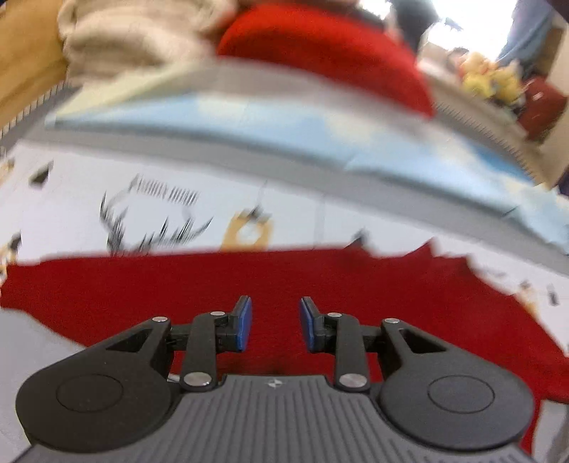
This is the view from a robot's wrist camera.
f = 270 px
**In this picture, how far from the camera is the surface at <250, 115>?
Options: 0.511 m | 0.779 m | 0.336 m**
0.511 m

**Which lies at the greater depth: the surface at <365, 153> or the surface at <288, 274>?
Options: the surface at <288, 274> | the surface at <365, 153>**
the surface at <365, 153>

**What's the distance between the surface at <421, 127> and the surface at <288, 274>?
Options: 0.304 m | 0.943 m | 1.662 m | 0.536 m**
0.536 m

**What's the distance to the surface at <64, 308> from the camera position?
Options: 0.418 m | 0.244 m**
0.244 m

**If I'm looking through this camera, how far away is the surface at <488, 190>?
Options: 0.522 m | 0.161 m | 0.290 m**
0.522 m

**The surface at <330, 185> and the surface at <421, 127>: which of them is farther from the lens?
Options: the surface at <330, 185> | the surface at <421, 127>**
the surface at <421, 127>

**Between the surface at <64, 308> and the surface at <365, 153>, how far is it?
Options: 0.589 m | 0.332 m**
0.589 m

